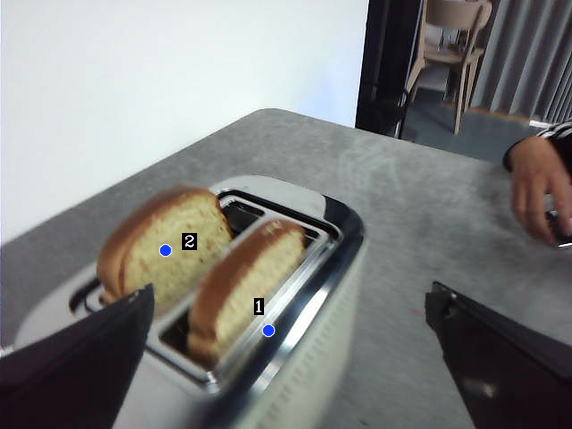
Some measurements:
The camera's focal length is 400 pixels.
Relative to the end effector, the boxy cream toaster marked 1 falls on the left.
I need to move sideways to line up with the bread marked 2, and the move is 3 inches to the left.
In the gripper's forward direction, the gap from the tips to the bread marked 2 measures 6 inches.
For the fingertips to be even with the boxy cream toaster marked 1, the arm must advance 4 inches.
